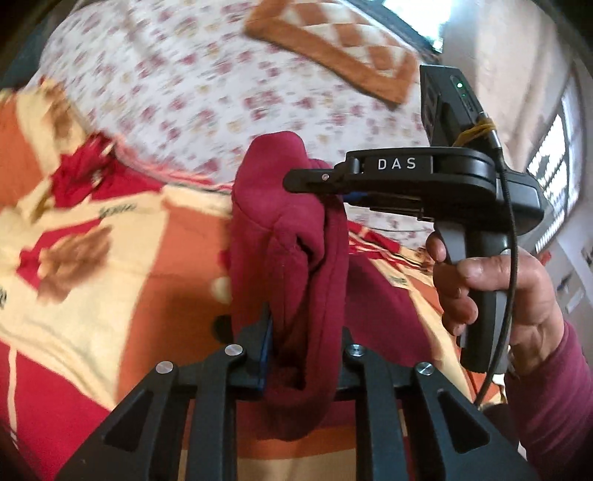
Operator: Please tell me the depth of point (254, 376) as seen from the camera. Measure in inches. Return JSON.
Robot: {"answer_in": 2.8}
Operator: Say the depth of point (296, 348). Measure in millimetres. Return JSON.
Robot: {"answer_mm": 104}
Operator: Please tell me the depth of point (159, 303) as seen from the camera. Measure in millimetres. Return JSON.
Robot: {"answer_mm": 181}
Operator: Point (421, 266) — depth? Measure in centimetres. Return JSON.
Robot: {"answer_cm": 56.6}
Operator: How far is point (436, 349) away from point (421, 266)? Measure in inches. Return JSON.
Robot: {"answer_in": 12.1}
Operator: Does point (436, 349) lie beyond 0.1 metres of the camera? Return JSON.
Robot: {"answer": true}
